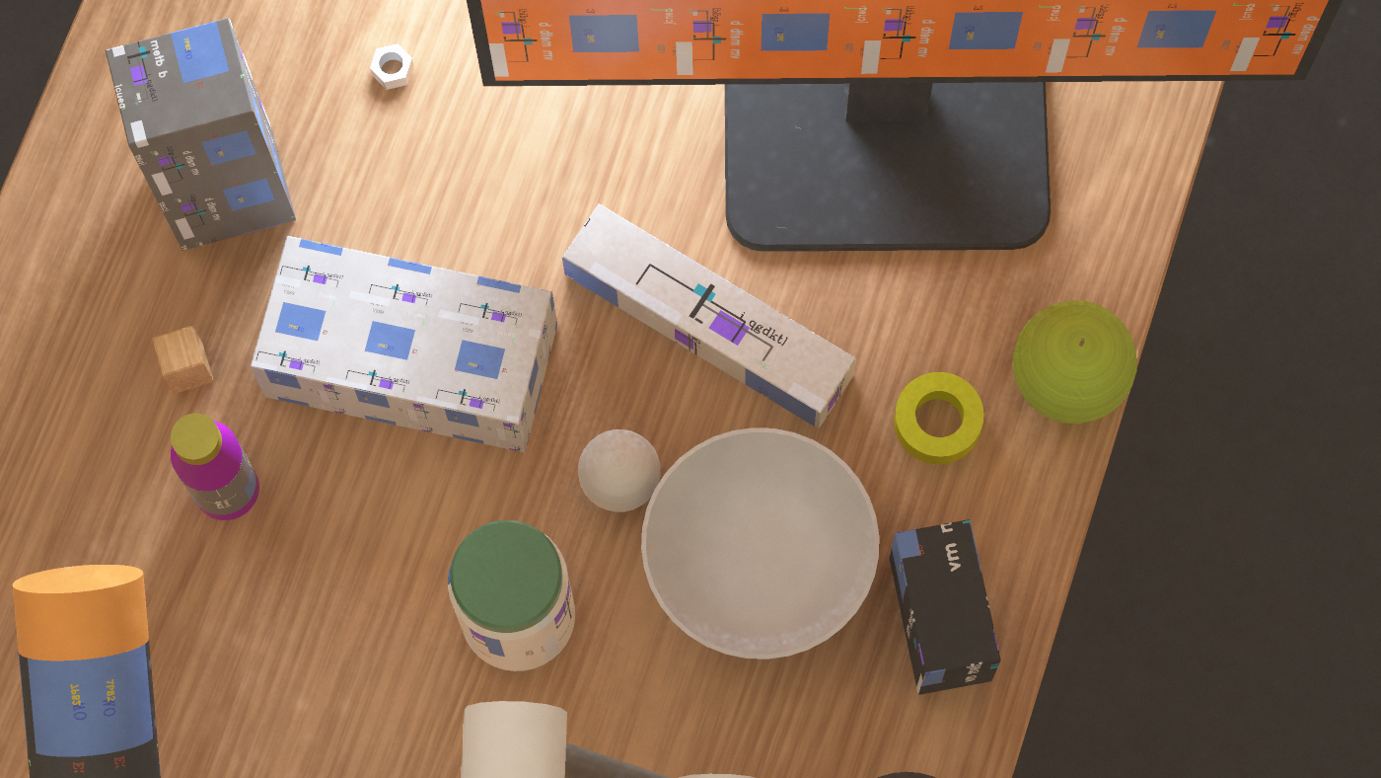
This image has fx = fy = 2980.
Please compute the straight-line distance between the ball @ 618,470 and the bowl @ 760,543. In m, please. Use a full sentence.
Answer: The actual distance between the ball @ 618,470 and the bowl @ 760,543 is close to 0.11 meters.
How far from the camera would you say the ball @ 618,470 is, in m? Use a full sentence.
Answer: From the lens, the ball @ 618,470 is about 1.92 meters away.
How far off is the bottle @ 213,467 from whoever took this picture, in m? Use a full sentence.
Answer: Along the camera's viewing axis, the bottle @ 213,467 is 1.87 meters out.
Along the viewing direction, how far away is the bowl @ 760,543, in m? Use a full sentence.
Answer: The scene depth at the bowl @ 760,543 is 1.95 meters.
